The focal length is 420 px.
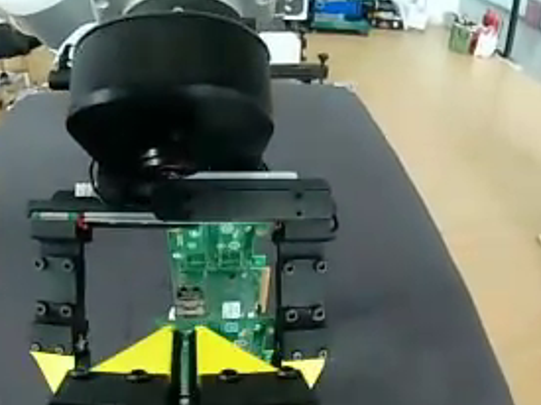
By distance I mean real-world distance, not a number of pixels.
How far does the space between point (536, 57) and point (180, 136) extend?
433.5 cm

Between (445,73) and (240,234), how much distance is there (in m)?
3.179

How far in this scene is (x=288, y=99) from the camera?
0.730m

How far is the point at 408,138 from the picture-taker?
2109 mm

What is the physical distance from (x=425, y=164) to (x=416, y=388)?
1.758m

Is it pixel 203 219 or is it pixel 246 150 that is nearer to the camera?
pixel 246 150

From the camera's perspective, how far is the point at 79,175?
0.528 m

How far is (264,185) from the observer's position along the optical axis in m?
0.167

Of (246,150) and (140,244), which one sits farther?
(140,244)

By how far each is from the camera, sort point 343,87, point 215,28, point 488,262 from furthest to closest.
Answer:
point 488,262 > point 343,87 > point 215,28

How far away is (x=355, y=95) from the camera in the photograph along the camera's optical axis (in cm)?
75.5

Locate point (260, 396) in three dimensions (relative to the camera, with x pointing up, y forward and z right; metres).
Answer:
(-0.040, 0.079, -0.001)

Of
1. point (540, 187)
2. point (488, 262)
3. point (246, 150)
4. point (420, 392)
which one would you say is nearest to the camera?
point (246, 150)

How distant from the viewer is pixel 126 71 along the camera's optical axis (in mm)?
99

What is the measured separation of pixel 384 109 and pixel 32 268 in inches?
89.58

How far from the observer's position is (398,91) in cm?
259.2

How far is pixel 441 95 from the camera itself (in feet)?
8.525

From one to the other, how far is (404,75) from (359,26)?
3.584 ft

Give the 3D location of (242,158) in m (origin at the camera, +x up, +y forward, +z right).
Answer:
(0.016, 0.150, -0.010)

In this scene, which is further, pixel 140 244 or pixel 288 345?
pixel 140 244

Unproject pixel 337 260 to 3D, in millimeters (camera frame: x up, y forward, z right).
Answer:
(-61, 435, 71)

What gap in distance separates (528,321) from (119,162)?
1508mm

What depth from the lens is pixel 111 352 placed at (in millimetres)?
330
